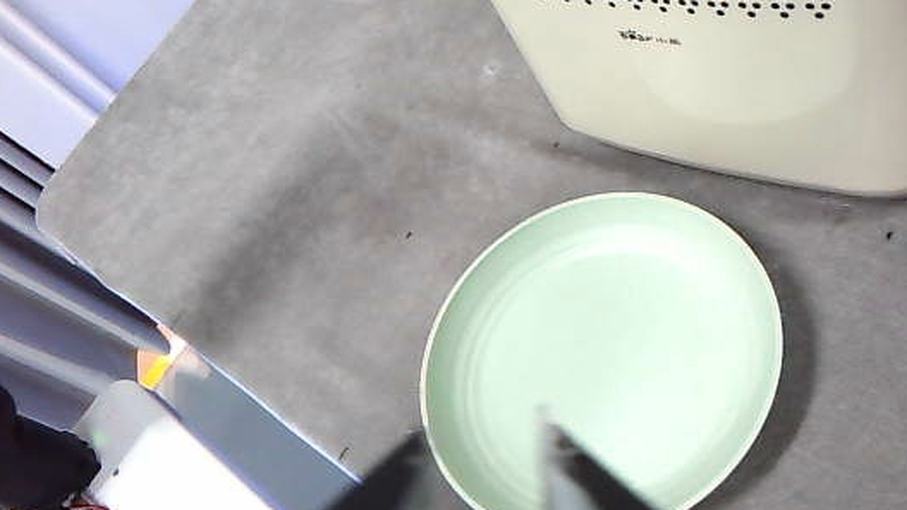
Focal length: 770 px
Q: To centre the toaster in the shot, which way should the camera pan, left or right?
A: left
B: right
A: B: right
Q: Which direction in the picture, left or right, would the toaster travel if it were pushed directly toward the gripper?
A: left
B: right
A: A: left
